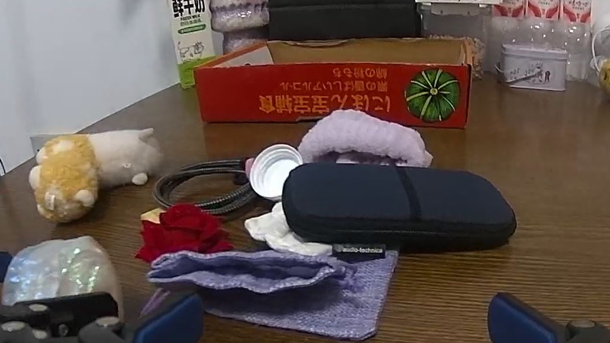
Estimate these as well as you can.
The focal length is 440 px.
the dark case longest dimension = 5.6 inches
